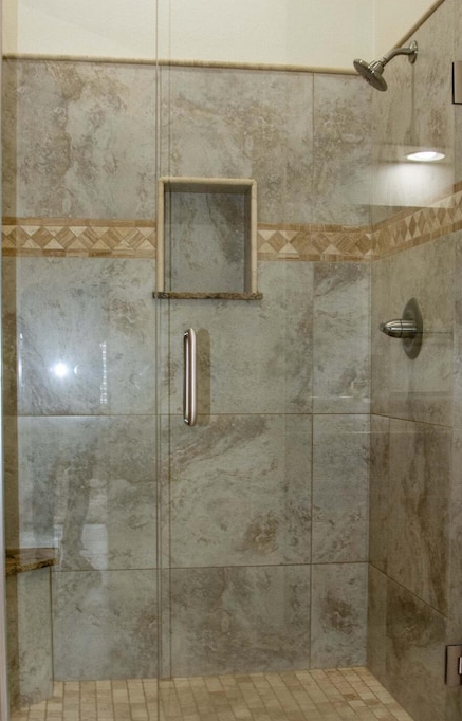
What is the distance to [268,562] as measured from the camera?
7.01ft

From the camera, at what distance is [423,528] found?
7.10 feet

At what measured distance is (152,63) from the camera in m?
2.07

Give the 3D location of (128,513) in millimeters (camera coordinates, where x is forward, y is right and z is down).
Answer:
(2080, -253, 376)

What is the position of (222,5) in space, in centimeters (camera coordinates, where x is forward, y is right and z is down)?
(208, -2, -84)

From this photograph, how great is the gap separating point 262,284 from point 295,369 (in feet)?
0.74

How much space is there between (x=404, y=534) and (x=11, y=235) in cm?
122

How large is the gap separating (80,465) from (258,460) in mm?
440

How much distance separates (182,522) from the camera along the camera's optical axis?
2.10 meters

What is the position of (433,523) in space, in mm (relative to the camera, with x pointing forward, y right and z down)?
(2157, 517, 416)

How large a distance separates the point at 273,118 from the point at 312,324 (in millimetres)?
510

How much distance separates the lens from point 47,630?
2.02 m

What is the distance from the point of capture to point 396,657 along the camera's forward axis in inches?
85.7

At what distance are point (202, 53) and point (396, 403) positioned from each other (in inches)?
38.7

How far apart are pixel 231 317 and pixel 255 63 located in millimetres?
630

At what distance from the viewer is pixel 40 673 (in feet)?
6.60

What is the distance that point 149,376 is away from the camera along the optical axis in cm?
207

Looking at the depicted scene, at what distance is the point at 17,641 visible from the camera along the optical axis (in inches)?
78.2
